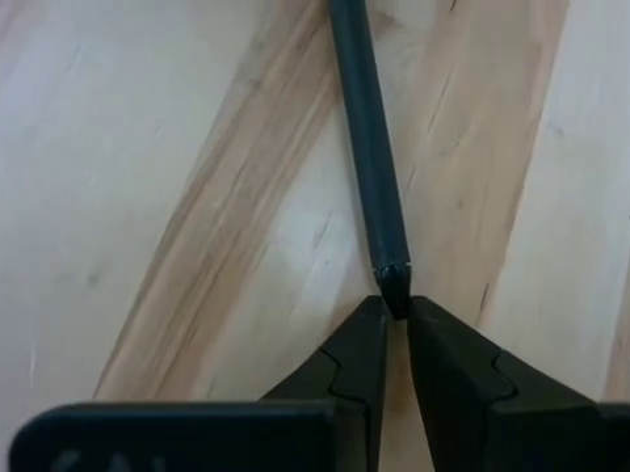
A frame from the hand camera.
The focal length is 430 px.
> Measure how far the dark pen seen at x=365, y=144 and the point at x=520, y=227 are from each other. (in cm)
4.5 centimetres.
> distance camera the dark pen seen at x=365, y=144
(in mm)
93 millimetres.
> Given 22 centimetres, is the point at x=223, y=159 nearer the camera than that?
Yes.
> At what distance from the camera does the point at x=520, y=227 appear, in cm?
10.3 centimetres.
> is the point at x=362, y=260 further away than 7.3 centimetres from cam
Yes.
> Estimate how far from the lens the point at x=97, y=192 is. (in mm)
89 millimetres.
